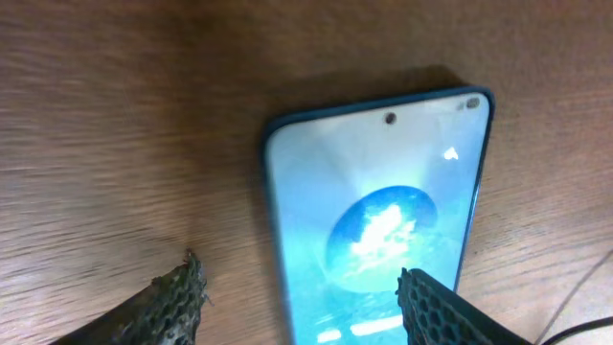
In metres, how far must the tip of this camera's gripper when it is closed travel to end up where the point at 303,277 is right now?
0.01

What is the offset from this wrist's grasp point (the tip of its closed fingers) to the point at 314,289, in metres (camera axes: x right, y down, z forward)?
(0.004, 0.007, 0.014)

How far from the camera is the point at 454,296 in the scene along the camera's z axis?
76 millimetres

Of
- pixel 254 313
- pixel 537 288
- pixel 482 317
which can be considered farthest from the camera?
pixel 537 288

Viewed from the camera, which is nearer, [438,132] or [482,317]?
[482,317]

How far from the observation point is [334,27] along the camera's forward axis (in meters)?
0.08

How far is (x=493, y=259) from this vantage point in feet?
0.50

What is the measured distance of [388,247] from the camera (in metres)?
0.11

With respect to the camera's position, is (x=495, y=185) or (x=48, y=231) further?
(x=495, y=185)

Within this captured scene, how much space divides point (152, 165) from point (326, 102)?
2.03 inches

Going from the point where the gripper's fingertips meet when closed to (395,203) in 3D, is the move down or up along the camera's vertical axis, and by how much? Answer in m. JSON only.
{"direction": "up", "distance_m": 0.024}

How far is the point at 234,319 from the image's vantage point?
11.5 centimetres

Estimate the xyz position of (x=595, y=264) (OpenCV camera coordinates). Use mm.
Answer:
(179, 56, 191)

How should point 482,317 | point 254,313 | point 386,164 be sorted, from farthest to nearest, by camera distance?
1. point 254,313
2. point 386,164
3. point 482,317

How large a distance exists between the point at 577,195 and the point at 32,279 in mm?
224

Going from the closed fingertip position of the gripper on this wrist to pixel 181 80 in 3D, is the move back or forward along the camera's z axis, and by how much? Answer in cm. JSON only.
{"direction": "back", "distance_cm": 1.8}

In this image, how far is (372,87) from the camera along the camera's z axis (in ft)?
0.31

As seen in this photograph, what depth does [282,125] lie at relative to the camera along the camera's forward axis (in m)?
0.08

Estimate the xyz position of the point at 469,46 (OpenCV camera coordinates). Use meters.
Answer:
(0.053, -0.041, 0.100)

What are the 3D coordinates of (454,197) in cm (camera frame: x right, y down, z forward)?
(5.2, 0.9, 10.8)

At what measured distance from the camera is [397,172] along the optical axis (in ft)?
0.32

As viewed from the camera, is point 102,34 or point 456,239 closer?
point 102,34

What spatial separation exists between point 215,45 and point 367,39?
4.2cm

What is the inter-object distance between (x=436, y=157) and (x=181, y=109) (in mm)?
76

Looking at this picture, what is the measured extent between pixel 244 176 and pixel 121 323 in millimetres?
47

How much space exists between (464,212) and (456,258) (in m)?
0.02

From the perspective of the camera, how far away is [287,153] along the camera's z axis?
83mm
